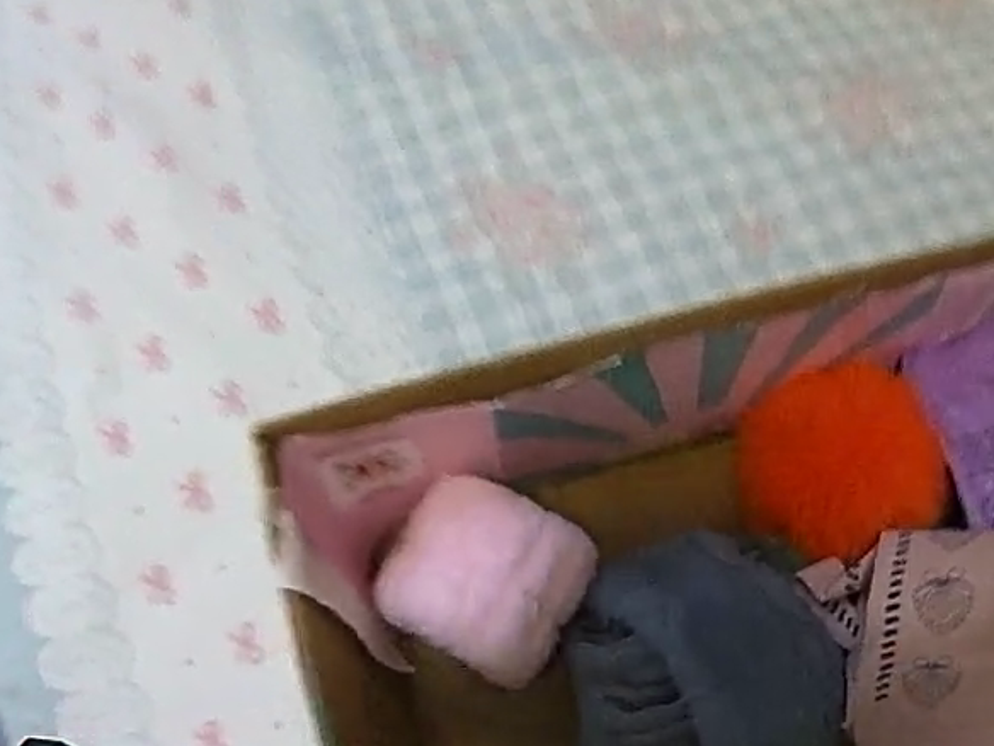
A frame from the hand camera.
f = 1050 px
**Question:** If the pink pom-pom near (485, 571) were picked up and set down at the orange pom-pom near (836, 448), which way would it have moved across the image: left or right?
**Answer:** right

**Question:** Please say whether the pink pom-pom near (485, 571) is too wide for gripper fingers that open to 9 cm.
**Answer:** no

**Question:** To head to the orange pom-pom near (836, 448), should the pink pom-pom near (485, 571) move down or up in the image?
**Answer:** up

